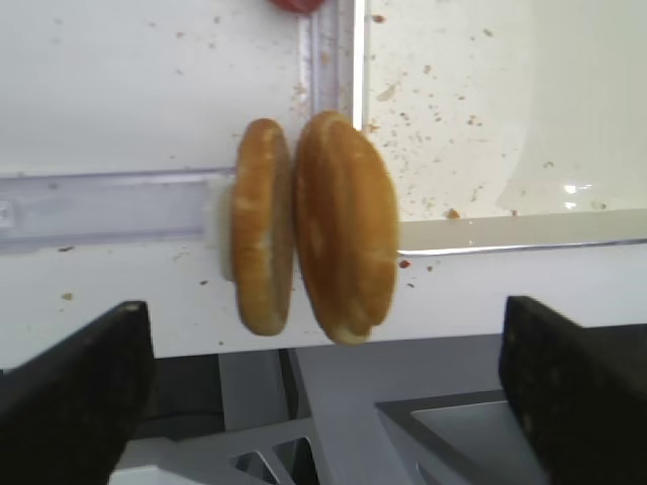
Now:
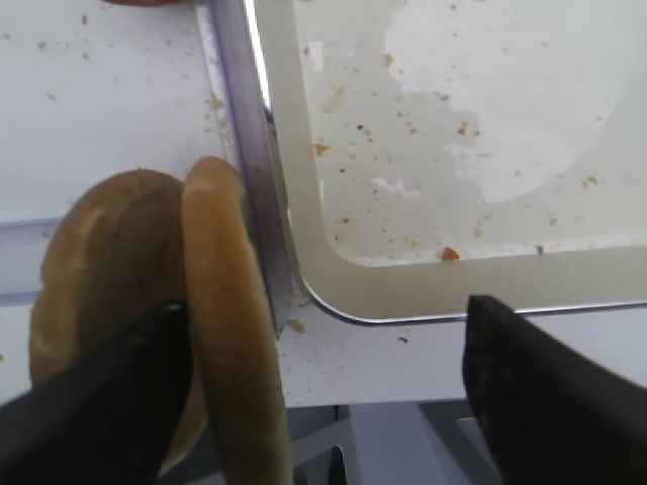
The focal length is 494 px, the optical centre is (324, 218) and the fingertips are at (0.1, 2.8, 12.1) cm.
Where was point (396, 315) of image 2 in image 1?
[422, 249]
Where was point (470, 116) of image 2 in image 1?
[477, 112]
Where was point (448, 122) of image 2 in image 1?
[462, 115]
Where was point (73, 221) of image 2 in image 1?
[255, 134]
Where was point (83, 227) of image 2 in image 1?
[265, 137]
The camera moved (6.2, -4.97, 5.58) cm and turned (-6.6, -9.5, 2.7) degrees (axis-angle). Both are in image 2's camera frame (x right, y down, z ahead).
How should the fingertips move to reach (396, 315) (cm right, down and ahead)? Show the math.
Same point in image 1: (422, 249)
Lens distortion: small
Without the rotation = (422, 249) rotated by (6.6, 9.5, -2.7) degrees = (511, 185)
Parallax in y = 185 - 315 = -130 px
Pixels from centre = 185 - 218 = -33 px
Depth = (focal length * move down - pixels from centre * move ahead) / parallax = (494 * (-4.97) - (-33) * 5.58) / (-130) = (-2455.18 - (-184.14)) / (-130) = -2271.04 / (-130) = 17.5 cm
Right of the camera = (x - centre x) * depth / focal length = (396 - 324) * 17.5 / 494 = 2.6 cm
Down from the camera = (y - centre y) * depth / focal length = (315 - 218) * 17.5 / 494 = 3.4 cm
Offset = (right, down, depth) - fingertips = (2.6, 3.4, 17.5) - (0.1, 2.8, 12.1) = (2.5, 0.6, 5.4) cm
Between the fingers? no
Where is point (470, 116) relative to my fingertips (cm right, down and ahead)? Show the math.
Same point in image 1: (477, 112)
Lens distortion: small
Without the rotation = (477, 112) rotated by (6.6, 9.5, -2.7) degrees = (573, 31)
Parallax in x = 573 - 470 = 103 px
Pixels from centre = 573 - 324 = 249 px
Depth = (focal length * move right - pixels from centre * move ahead) / parallax = (494 * 6.2 - 249 * 5.58) / 103 = (3062.8 - 1389.42) / 103 = 1673.38 / 103 = 16.2 cm
Right of the camera = (x - centre x) * depth / focal length = (470 - 324) * 16.2 / 494 = 4.8 cm
Down from the camera = (y - centre y) * depth / focal length = (116 - 218) * 16.2 / 494 = -3.3 cm
Offset = (right, down, depth) - fingertips = (4.8, -3.3, 16.2) - (0.1, 2.8, 12.1) = (4.7, -6.1, 4.1) cm
Between the fingers? no
